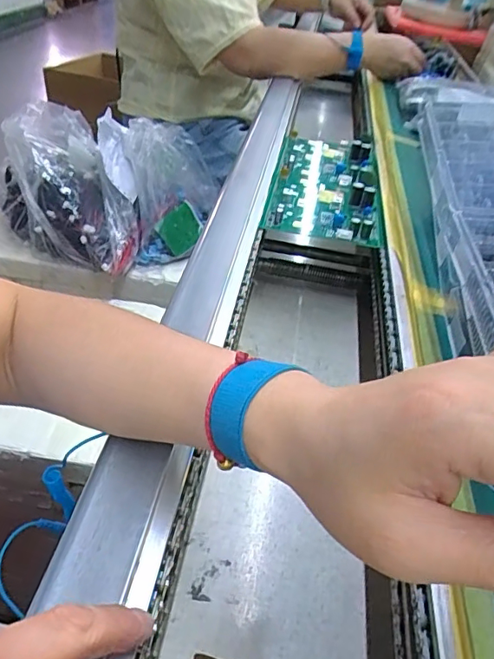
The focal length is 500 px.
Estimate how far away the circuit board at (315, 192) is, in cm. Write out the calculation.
Edge pixels: (261, 222), (381, 221)
True size ≈ 14.0 cm
Apparent size = √((381 − 261)² + (222 − 221)²) = 120 px
Distance from the camera = focal length × true size / apparent size = 500 × 14.0 / 120 = 58.3 cm
